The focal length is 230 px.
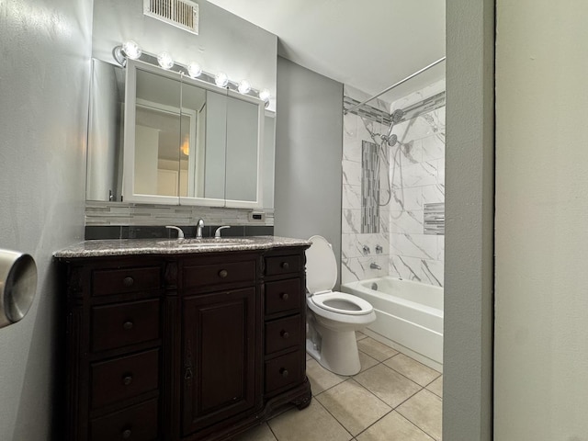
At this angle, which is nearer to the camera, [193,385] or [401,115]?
[193,385]

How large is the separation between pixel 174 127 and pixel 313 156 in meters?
1.19

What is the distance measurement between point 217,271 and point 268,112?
1.33 meters

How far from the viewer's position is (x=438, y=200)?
7.90ft

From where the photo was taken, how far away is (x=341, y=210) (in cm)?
240

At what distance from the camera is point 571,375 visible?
45 centimetres

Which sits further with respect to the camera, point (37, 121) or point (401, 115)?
point (401, 115)

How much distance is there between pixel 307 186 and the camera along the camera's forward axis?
216 cm

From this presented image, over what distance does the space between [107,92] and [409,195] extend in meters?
2.77

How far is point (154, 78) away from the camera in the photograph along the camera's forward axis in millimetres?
1434

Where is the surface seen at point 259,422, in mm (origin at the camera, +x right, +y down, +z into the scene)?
(-169, 991, 1148)

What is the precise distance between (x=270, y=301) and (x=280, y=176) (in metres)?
1.11

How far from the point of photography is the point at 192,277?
39.7 inches

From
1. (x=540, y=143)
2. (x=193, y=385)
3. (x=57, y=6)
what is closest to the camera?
(x=540, y=143)

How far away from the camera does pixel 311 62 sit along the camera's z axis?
2.09 m

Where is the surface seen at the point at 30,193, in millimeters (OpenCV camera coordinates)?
(-695, -72, 618)

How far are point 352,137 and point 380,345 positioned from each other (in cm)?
206

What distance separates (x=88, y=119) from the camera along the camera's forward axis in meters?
1.25

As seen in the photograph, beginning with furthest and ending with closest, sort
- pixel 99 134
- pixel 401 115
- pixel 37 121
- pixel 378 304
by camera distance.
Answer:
1. pixel 401 115
2. pixel 378 304
3. pixel 99 134
4. pixel 37 121

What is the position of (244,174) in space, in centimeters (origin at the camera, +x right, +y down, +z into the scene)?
(-37, -34, 174)

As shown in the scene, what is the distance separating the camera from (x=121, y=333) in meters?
0.89

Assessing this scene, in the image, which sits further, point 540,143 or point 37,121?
point 37,121

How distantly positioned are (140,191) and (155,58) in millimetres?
851
